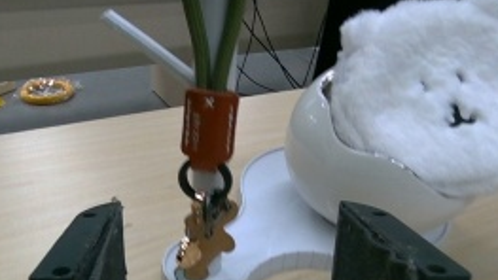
[request] I'm curious how wide the orange tag is. Use centimetres.
[reply] 2.3 centimetres
[request] The length of the orange tag is what (centimetres)?
[reply] 3.7 centimetres
